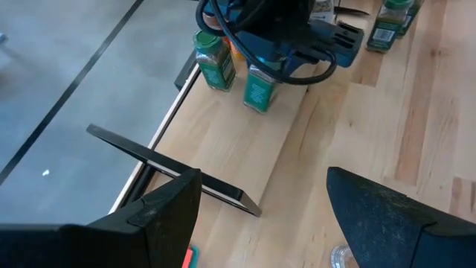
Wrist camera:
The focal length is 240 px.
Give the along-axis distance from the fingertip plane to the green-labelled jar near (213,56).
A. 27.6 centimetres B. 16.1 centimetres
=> A.
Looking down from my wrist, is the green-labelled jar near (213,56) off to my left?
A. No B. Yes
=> B.
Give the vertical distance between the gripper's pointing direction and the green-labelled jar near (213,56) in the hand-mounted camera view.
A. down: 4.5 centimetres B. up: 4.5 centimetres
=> B.
